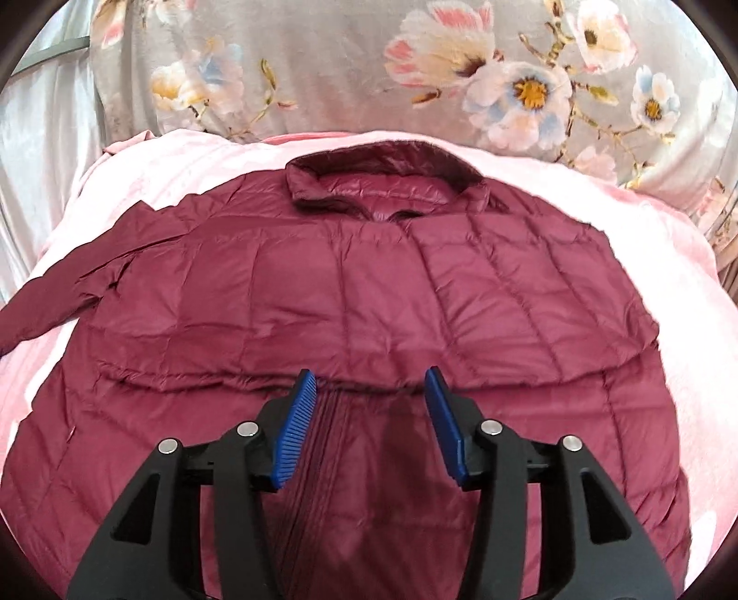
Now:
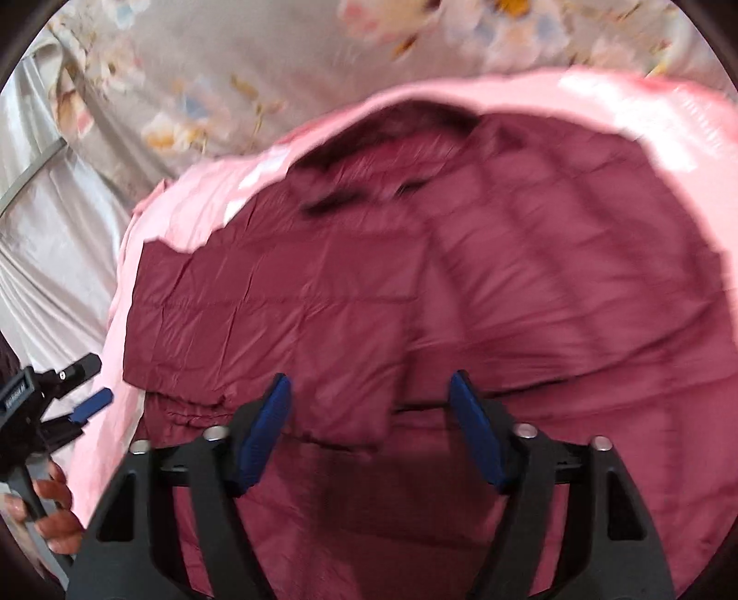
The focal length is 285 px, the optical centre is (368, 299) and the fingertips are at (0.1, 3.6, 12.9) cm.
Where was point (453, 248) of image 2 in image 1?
[443, 272]
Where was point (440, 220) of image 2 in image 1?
[433, 248]
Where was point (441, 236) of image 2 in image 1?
[434, 261]
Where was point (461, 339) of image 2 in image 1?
[443, 345]
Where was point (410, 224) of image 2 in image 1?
[406, 242]
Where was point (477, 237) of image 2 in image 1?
[466, 269]
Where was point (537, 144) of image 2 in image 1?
[520, 213]
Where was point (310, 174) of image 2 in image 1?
[308, 174]
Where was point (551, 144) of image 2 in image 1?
[532, 216]
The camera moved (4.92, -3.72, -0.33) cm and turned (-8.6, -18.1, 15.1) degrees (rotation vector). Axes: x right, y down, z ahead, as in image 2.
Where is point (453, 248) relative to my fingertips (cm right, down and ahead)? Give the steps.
In image 1: (443, 272)
Lens distortion: small
Corrected for the turn = (443, 272) rotated by (8.6, 18.1, -15.1) degrees = (537, 185)
Parallax in x = 537 - 453 = 84 px
Pixels from centre = 537 - 368 = 169 px
Depth = (focal length * move right - pixels from centre * move ahead) / parallax = (285 * 4.92 - 169 * (-0.33)) / 84 = (1402.2 - (-55.77)) / 84 = 1457.97 / 84 = 17.4 cm
Right of the camera: about 5.4 cm
Down from the camera: about -3.3 cm
Offset = (right, down, depth) - fingertips = (5.4, -3.3, 17.4) - (0.1, 3.6, 12.9) = (5.3, -6.9, 4.5) cm
Would the fingertips close on that exact spot? no
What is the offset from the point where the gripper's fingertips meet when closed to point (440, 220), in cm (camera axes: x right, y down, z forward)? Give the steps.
In image 1: (433, 248)
Lens distortion: small
Corrected for the turn = (433, 248) rotated by (8.6, 18.1, -15.1) degrees = (518, 161)
Parallax in x = 518 - 440 = 78 px
Pixels from centre = 518 - 368 = 150 px
Depth = (focal length * move right - pixels from centre * move ahead) / parallax = (285 * 4.92 - 150 * (-0.33)) / 78 = (1402.2 - (-49.5)) / 78 = 1451.7 / 78 = 18.6 cm
Right of the camera: about 5.0 cm
Down from the camera: about -5.5 cm
Offset = (right, down, depth) - fingertips = (5.0, -5.5, 18.6) - (0.1, 3.6, 12.9) = (4.9, -9.1, 5.7) cm
Would the fingertips close on that exact spot? no
